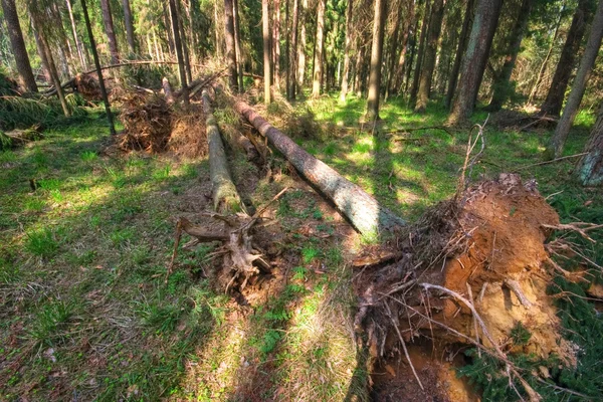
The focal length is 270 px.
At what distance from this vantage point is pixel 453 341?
92.7 inches

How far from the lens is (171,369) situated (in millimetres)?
2346

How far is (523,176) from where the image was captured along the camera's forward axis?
19.0 ft

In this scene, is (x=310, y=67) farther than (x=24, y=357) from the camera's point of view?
Yes

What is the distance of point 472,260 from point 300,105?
1051 cm

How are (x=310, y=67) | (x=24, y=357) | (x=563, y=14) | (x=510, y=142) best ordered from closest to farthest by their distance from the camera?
(x=24, y=357) < (x=510, y=142) < (x=563, y=14) < (x=310, y=67)

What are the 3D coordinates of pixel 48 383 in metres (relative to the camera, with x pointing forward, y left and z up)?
(2.21, 2.08, -1.50)

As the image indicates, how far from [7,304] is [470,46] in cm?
1277

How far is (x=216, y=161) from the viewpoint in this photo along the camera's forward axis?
5691 millimetres

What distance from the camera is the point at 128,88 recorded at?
8062 millimetres

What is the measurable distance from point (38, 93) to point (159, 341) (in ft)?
38.7

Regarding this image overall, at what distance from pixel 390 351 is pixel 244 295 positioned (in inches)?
63.2

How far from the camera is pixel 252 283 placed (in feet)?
10.2

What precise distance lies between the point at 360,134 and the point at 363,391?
7704 mm

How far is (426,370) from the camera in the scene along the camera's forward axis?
2.38 metres

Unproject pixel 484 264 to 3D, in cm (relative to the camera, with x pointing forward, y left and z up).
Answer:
(234, -160, -56)

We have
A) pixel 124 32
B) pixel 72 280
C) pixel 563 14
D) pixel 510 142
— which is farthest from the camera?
pixel 124 32

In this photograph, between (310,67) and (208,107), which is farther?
(310,67)

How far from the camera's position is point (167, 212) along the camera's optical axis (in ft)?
14.8

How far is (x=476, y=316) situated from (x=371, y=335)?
940 mm

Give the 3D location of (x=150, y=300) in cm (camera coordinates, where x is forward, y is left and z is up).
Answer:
(293, 165, -109)

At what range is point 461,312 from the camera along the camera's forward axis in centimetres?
235

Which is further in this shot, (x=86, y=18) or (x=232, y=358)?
(x=86, y=18)
